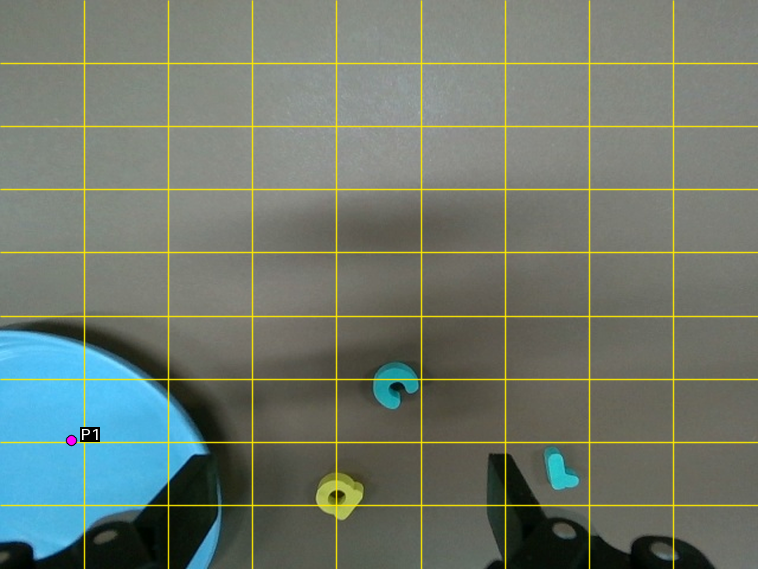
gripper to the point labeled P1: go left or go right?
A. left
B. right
A. left
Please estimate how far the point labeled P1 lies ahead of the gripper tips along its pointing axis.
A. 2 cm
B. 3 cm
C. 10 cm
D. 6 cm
C. 10 cm
